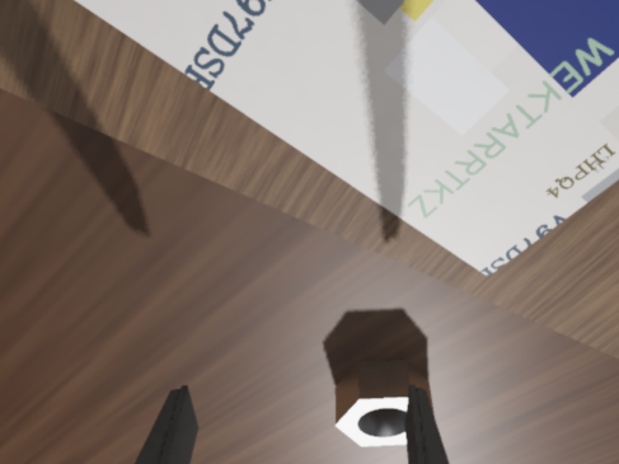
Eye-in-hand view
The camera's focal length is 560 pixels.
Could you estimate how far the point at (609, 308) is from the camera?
14.4 cm.

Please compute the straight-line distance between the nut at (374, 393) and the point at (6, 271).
9.9 cm.

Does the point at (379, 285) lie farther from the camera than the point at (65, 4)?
Yes.

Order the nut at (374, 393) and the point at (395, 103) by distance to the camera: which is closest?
The point at (395, 103).

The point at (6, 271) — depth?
14.3 cm.

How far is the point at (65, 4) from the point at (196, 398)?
11.9 cm.

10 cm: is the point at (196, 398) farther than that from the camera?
Yes.

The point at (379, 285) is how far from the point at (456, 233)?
2.6 cm.

